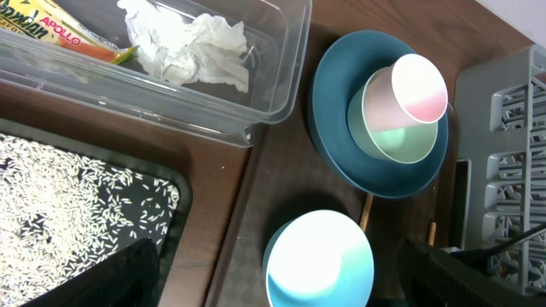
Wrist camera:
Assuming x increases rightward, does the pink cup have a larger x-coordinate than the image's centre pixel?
yes

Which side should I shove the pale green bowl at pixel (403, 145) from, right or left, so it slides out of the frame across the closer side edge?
left

